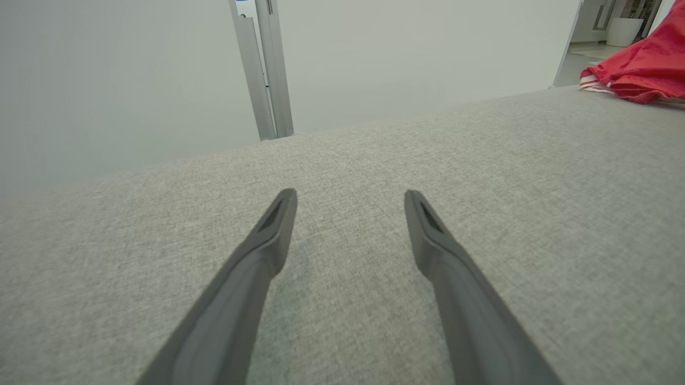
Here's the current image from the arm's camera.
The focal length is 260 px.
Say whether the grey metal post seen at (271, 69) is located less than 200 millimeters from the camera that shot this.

no

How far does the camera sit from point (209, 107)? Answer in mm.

476 millimeters

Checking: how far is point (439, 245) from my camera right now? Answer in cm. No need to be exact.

7 centimeters

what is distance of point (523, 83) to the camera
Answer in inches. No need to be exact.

34 inches

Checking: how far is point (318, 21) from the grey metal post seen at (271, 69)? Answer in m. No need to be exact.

0.13 meters

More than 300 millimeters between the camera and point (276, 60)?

yes

